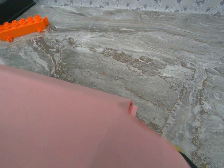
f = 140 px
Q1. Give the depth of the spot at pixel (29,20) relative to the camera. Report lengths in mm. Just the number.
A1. 302

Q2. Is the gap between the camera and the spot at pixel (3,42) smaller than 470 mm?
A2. Yes.

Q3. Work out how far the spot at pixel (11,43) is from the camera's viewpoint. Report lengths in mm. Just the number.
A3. 288

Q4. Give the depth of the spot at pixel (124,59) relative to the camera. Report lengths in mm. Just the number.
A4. 254

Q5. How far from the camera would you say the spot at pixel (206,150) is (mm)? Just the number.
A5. 155

